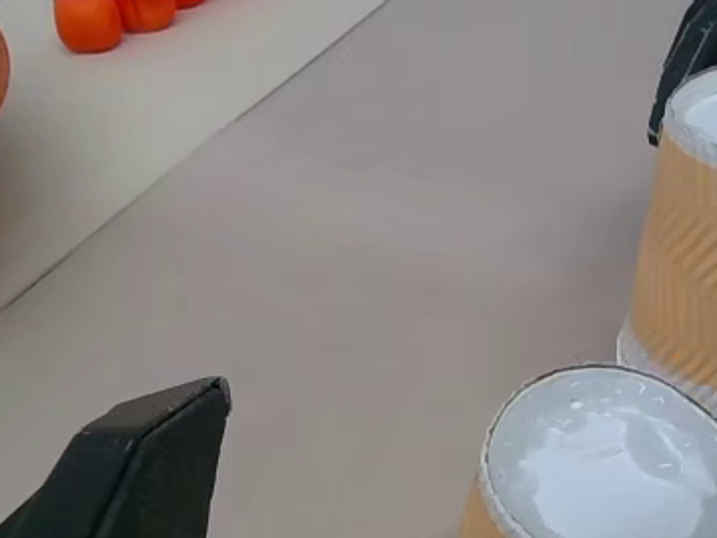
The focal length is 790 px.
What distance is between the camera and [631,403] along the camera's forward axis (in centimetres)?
16.8

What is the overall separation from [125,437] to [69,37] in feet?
1.454

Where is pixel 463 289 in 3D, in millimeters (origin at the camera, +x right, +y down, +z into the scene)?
(42, 8, 311)

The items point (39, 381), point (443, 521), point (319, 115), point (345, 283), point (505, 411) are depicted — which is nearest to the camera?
point (505, 411)

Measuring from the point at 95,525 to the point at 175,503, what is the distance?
0.053ft

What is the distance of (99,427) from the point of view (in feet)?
0.261

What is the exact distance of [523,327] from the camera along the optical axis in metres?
0.294

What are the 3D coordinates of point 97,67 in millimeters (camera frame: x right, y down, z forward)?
(-145, -112, 466)

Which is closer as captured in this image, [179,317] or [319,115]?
[179,317]

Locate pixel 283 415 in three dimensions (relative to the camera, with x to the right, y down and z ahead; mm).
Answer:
(-25, 50, 266)

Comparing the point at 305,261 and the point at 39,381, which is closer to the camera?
the point at 39,381

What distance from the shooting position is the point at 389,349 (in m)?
0.287

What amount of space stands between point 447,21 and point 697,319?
1.091 ft

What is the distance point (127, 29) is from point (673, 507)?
0.439 metres

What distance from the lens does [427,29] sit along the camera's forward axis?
1.635 ft

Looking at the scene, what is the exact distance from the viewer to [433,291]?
310mm

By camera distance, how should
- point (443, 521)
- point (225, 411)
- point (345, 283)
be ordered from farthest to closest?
point (345, 283), point (443, 521), point (225, 411)

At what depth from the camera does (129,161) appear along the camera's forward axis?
0.390 metres

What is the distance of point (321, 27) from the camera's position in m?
0.502

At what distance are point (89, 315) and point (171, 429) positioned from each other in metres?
0.242

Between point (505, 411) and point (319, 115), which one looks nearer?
point (505, 411)

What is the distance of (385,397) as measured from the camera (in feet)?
0.885

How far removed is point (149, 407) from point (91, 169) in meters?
0.319
